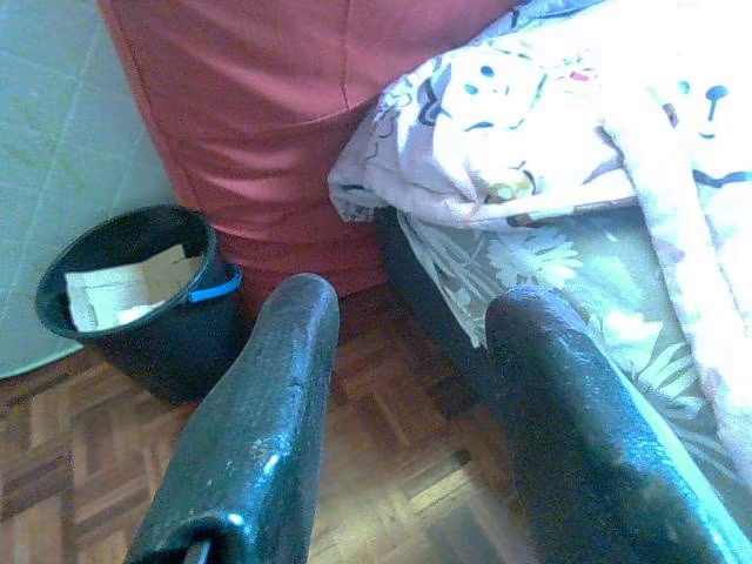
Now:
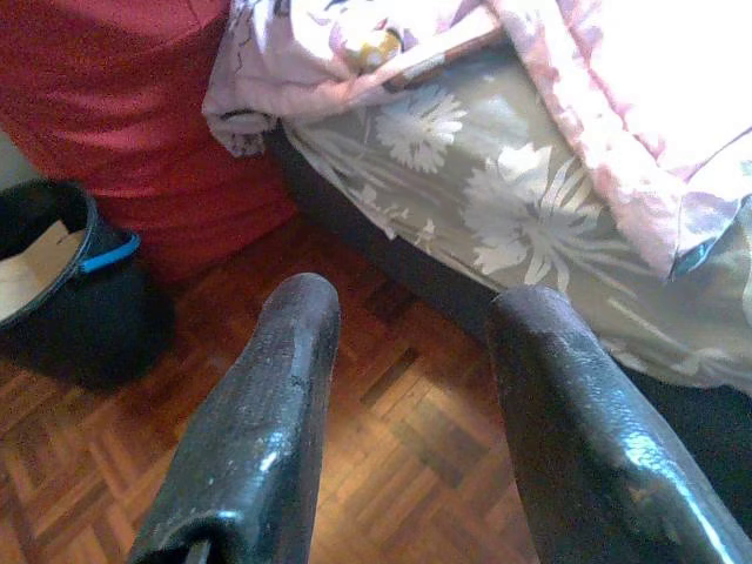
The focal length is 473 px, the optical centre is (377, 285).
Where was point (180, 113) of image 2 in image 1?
[308, 176]
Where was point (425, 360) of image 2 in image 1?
[475, 467]
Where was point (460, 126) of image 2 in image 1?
[572, 275]
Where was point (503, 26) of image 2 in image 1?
[637, 197]
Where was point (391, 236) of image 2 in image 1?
[475, 344]
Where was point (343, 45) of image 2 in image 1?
[477, 173]
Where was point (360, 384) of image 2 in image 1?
[405, 471]
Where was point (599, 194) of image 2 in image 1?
[704, 389]
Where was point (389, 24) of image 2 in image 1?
[526, 167]
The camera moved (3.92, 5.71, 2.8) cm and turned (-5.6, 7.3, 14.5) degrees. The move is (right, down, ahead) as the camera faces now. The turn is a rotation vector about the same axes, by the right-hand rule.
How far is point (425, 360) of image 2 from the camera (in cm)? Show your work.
In image 1: (475, 467)
Lens distortion: small
With the camera's turn undone = (475, 467) rotated by (5.6, -7.3, -14.5) degrees = (446, 392)
Disparity in y = 392 - 360 = 32 px
Pixels from centre = 392 - 285 = 107 px
Depth = (focal length * move down - pixels from centre * move ahead) / disparity = (473 * 5.71 - 107 * 2.8) / 32 = (2700.83 - 299.6) / 32 = 2401.23 / 32 = 75.0 cm
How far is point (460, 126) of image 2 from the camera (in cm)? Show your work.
In image 1: (572, 275)
Lens distortion: small
With the camera's turn undone = (572, 275) rotated by (5.6, -7.3, -14.5) degrees = (493, 191)
Disparity in y = 191 - 126 = 65 px
Pixels from centre = 191 - 285 = -94 px
Depth = (focal length * move down - pixels from centre * move ahead) / disparity = (473 * 5.71 - (-94) * 2.8) / 65 = (2700.83 - (-263.2)) / 65 = 2964.03 / 65 = 45.6 cm
